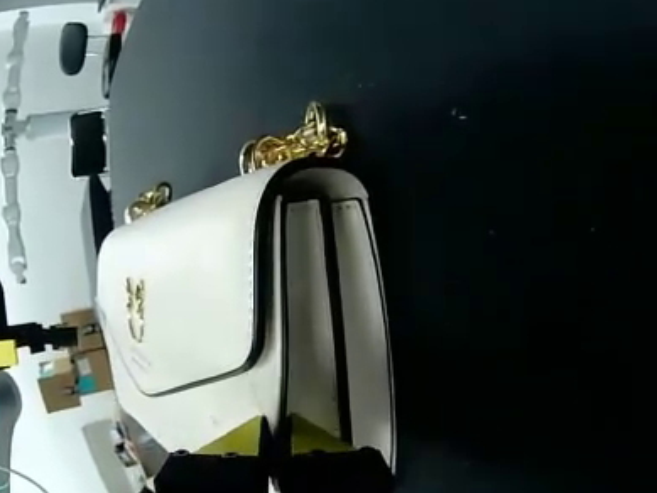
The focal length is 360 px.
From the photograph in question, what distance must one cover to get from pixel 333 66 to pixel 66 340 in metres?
0.353

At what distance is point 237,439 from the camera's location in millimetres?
85

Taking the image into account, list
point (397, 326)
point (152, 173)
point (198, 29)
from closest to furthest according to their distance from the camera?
point (397, 326) → point (198, 29) → point (152, 173)

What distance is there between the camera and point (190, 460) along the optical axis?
0.230 ft

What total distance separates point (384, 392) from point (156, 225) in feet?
0.366

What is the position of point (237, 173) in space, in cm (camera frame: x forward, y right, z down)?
(19.6, -5.1, -4.2)

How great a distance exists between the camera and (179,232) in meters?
0.121

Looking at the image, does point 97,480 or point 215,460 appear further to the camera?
point 97,480

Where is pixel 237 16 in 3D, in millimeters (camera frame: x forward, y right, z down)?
(176, -48, -139)

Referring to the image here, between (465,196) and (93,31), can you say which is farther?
(93,31)

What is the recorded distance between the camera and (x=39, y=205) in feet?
6.797

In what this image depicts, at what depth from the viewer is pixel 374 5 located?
0.354 ft

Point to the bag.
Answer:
(220, 303)

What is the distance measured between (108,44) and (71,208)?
1.617 m

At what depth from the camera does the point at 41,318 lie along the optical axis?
199.5cm

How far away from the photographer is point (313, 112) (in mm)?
130

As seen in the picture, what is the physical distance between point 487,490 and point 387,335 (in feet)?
0.222

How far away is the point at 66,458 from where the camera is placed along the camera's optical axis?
195.3 cm
